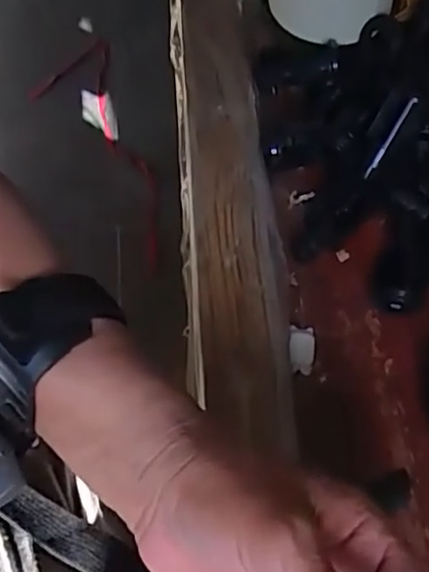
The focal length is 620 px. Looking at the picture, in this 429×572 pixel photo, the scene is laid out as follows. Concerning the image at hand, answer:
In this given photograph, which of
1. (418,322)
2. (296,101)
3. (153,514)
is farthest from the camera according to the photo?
(296,101)

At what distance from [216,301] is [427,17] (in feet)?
0.748

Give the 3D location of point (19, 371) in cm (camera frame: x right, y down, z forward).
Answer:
(-7.1, 3.1, 24.6)

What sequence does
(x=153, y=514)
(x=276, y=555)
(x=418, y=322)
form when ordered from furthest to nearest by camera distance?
(x=418, y=322), (x=153, y=514), (x=276, y=555)

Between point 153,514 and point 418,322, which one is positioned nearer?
point 153,514

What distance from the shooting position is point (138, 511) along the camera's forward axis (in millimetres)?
225

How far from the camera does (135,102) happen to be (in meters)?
1.530

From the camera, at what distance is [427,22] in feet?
1.194

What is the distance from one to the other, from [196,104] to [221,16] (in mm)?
73

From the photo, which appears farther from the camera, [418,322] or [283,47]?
[283,47]

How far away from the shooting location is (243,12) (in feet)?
1.356

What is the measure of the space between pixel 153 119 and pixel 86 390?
1.381 meters

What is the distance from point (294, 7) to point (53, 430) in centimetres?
26.9

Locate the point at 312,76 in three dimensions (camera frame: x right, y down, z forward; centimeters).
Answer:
(6.1, -12.9, 37.2)

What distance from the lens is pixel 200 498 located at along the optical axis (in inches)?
8.04

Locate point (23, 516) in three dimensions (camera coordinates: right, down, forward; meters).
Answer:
(-0.088, 0.109, 0.315)

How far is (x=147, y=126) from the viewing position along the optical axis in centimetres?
153.3

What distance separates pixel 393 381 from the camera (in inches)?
11.91

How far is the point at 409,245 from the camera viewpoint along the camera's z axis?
1.060ft

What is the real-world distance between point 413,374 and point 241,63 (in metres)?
0.218

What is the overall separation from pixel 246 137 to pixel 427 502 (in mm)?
215

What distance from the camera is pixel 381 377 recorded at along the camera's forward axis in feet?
1.000

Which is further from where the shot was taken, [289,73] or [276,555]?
[289,73]
